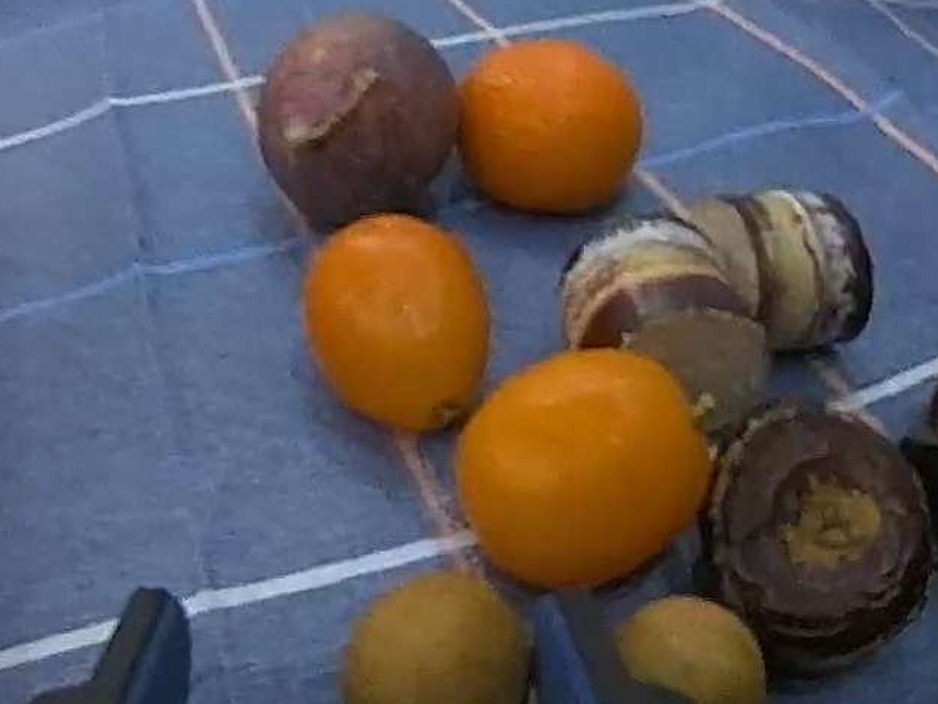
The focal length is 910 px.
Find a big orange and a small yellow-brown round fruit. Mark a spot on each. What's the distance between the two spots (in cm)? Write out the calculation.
Big orange: pixel (587, 455), depth ≈ 12.6 cm
Small yellow-brown round fruit: pixel (438, 664), depth ≈ 10.9 cm
Difference across the image ≈ 3.3 cm
Depth difference = 12.6 - 10.9 = 1.7 cm
Total distance = √(difference across the image² + depth difference²) = √(3.3² + 1.7²) = 3.7 cm
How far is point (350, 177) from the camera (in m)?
0.195
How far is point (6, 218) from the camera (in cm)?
23.2
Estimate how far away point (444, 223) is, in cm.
21.7
